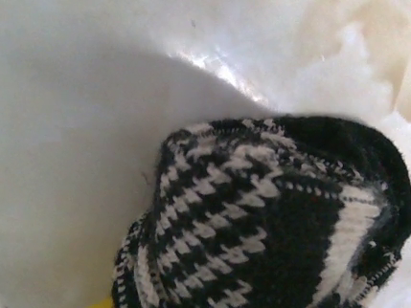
The gripper is lined up with the bunched black-and-white sock @ (265, 233) once it moves six millimetres right and forty-one millimetres up.
The estimated depth of the bunched black-and-white sock @ (265, 233) from the camera is fifty-two millimetres.
